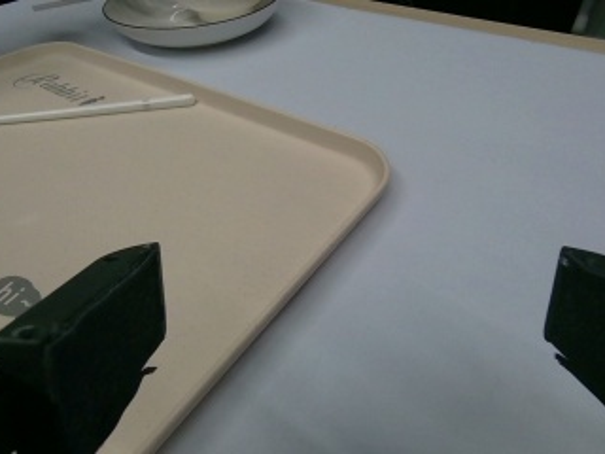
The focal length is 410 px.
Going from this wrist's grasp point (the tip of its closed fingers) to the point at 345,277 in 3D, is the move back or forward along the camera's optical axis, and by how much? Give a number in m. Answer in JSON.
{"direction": "forward", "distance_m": 0.090}

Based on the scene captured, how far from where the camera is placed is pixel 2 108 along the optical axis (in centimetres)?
33.2

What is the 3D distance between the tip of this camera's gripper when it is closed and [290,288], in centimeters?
7.8

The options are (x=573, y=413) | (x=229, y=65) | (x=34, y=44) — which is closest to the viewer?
(x=573, y=413)

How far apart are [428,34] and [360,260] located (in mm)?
284

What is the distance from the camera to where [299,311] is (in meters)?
0.191

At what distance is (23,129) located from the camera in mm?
307

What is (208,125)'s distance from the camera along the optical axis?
294 millimetres

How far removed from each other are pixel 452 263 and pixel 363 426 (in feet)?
0.301

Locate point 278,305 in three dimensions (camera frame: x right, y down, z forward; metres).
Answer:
(-0.010, 0.034, 0.181)

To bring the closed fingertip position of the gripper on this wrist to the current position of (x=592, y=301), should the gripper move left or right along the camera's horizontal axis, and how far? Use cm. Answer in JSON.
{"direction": "right", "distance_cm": 4.4}

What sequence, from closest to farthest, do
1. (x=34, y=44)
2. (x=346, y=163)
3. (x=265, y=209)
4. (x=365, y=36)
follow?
(x=265, y=209) < (x=346, y=163) < (x=365, y=36) < (x=34, y=44)

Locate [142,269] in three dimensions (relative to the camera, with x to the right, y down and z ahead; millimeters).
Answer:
(-30, 8, 78)

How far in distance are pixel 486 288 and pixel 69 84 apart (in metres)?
0.361

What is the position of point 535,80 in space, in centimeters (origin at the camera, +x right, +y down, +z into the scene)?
(18.6, -11.7, 32.0)

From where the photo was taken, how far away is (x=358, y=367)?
17.0 centimetres

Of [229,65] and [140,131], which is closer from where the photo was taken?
[140,131]

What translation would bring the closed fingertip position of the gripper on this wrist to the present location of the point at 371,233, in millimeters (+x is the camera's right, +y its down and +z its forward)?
(26, -3, 109)

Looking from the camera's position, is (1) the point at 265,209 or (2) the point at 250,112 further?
(2) the point at 250,112

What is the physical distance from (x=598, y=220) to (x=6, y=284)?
307 millimetres

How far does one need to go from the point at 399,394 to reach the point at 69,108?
310 millimetres

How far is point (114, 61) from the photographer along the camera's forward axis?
36.3cm

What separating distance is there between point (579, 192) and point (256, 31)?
33.3 centimetres

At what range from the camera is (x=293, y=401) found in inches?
6.37

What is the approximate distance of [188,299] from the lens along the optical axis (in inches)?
7.63

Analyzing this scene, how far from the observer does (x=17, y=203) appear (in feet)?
0.814

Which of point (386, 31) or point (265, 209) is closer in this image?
point (265, 209)
